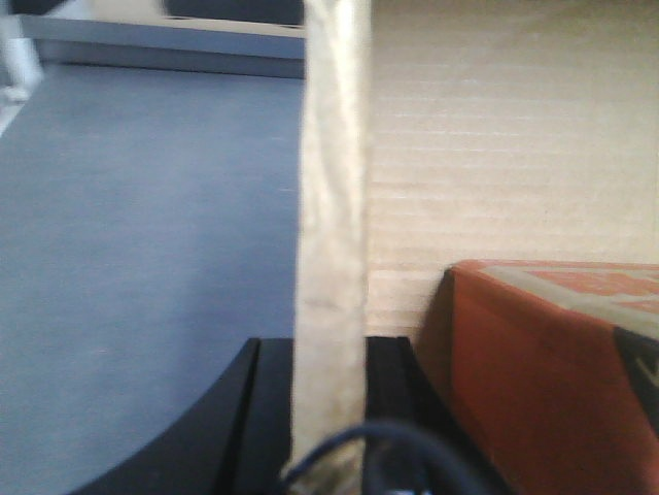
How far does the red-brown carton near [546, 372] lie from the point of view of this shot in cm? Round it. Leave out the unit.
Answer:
15
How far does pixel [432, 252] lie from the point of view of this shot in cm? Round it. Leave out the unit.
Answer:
23
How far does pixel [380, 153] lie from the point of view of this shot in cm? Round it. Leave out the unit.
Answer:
22
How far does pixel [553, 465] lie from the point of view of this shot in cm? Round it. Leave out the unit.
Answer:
16
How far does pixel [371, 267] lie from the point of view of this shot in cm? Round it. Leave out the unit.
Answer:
23
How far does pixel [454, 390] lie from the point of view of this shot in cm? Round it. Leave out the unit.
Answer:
23
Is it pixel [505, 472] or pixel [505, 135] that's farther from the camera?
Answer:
pixel [505, 135]
